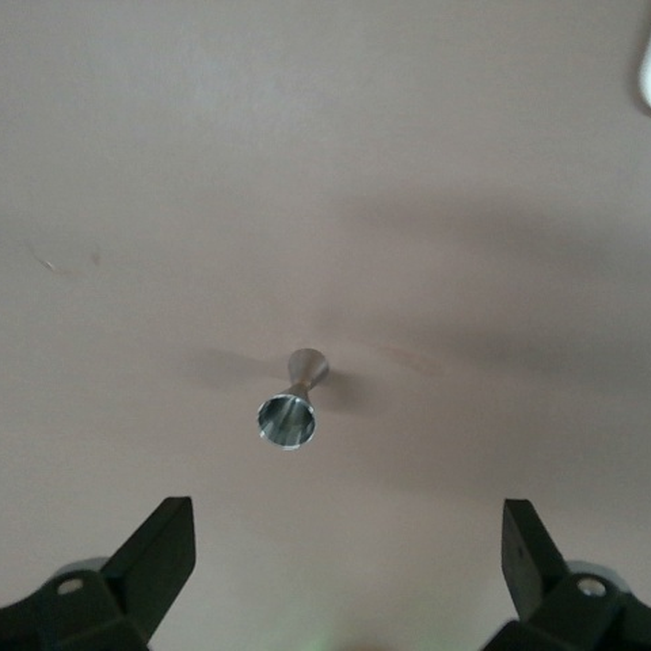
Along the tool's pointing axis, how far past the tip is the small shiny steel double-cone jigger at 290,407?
Around 26.4 centimeters
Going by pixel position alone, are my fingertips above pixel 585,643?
Yes
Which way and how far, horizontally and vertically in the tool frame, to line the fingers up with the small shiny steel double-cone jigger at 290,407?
6.4 centimeters left, then 2.3 centimeters down
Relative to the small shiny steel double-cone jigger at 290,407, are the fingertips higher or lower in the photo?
Lower
